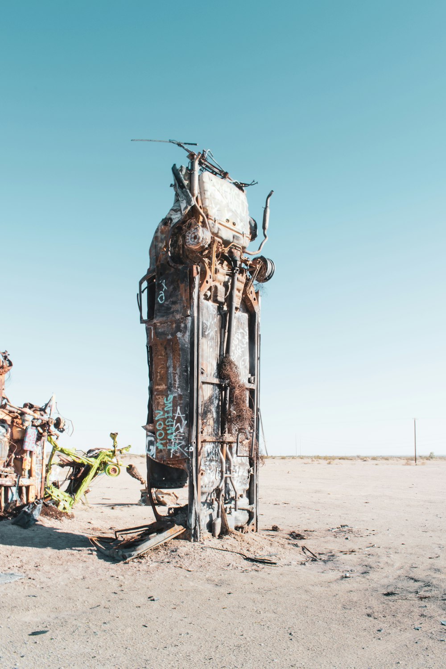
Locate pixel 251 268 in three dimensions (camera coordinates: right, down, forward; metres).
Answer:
(0.67, -1.55, 12.38)

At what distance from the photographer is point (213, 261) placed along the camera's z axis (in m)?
11.0

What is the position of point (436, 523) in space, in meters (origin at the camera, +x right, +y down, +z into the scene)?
(5.42, 4.80, 13.34)

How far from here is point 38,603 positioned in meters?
6.94

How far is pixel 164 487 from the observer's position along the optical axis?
35.0 feet

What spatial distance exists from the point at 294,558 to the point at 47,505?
6.59 m

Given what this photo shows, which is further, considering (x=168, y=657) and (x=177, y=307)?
(x=177, y=307)

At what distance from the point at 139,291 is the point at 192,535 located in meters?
5.07

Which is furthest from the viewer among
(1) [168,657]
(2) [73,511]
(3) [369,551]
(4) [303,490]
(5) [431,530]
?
(4) [303,490]

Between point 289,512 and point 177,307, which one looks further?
point 289,512

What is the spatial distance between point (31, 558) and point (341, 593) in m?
5.32

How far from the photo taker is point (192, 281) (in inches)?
413

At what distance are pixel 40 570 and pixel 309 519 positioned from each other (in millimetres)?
7784

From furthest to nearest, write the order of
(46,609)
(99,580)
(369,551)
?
(369,551) → (99,580) → (46,609)

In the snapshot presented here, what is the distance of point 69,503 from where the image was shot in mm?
13562

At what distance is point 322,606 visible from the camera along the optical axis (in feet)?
22.4

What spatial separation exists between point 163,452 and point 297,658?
215 inches

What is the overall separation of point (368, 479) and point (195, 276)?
72.2ft

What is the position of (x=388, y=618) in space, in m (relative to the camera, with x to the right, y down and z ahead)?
(2.01, 3.45, 6.38)

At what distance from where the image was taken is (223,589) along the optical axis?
7535mm

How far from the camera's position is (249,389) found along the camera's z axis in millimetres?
12023

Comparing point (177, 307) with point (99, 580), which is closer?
point (99, 580)

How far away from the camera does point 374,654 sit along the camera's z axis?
5.31 meters
